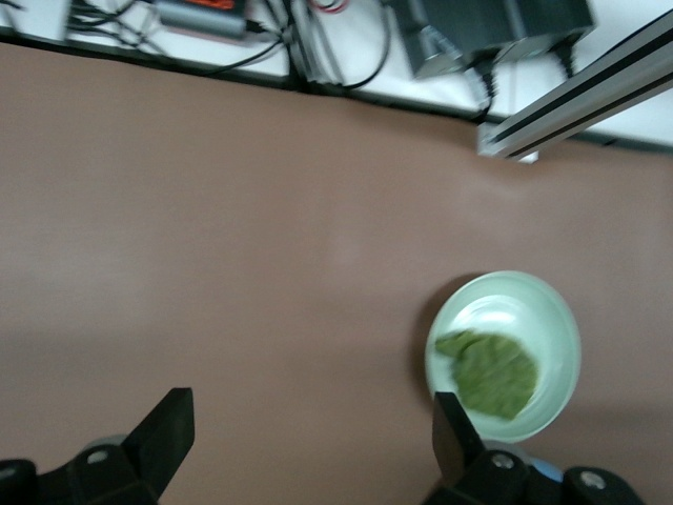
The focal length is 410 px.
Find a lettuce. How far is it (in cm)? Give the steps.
Pixel: (490, 376)
Endpoints: (476, 333), (516, 417)
Apparent span = √((516 − 476)² + (417 − 333)²) = 93 px
Physical span ≈ 11.3 cm
Depth = focal length × physical span ÷ apparent span = 410 × 11.3 ÷ 93 = 49.8 cm
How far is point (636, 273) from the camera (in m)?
0.551
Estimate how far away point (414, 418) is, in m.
0.476
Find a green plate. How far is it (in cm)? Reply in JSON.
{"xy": [527, 309], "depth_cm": 50.3}
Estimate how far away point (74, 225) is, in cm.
41.8
